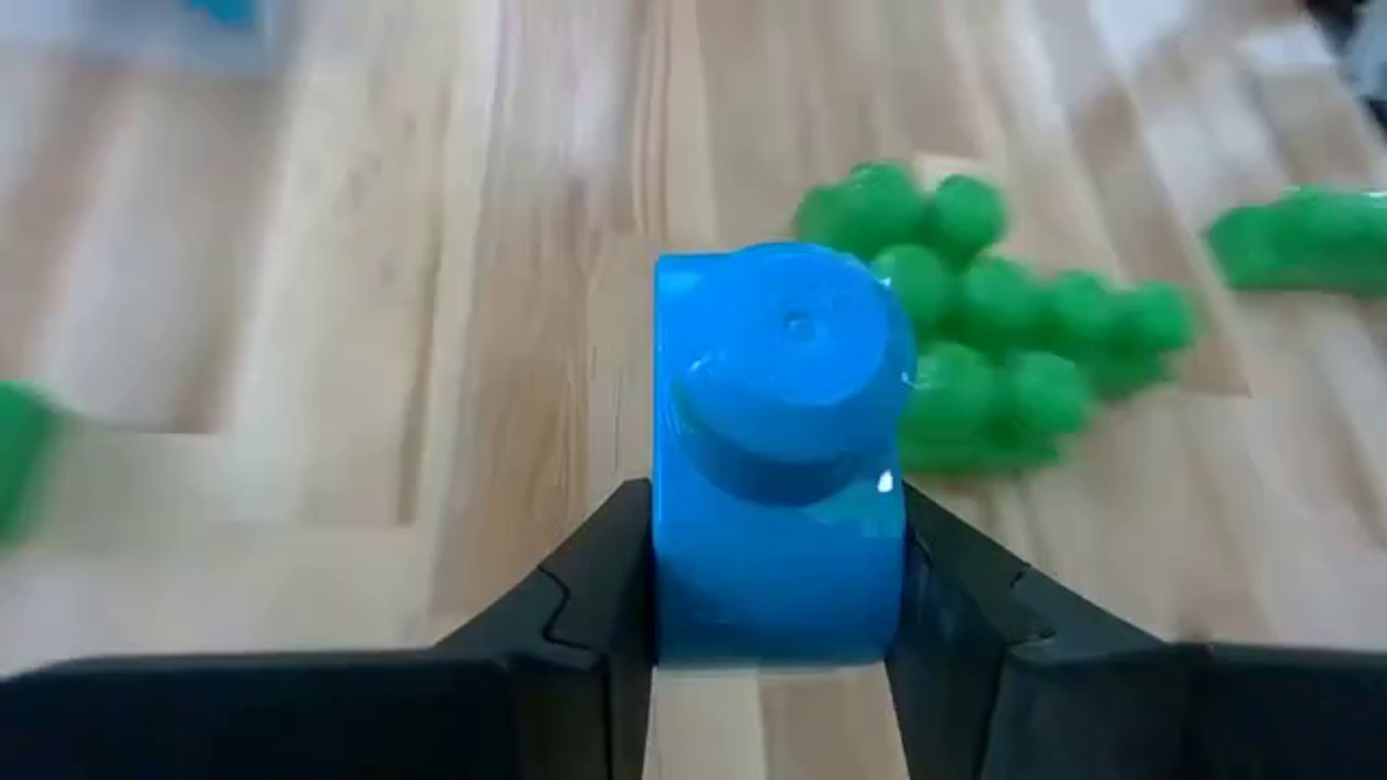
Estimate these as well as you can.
- Can I get the width of the blue block? Measure in millimeters. Leave out the unit.
= 30
- What's the z-distance of the blue block from the camera? Measure in millimeters. Leave out the unit.
= 75
- Sanity check: how long is the blue block really? Measure in millimeters. Leave out the unit.
= 52
